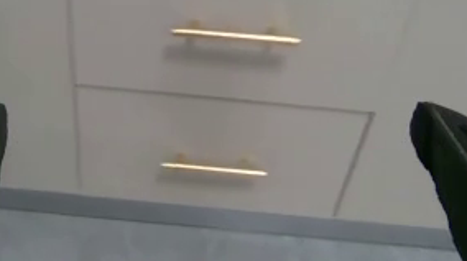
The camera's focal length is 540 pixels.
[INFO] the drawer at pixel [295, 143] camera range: 806 mm
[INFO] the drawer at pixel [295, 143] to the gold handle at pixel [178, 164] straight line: 181 mm
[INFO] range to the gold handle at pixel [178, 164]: 839 mm
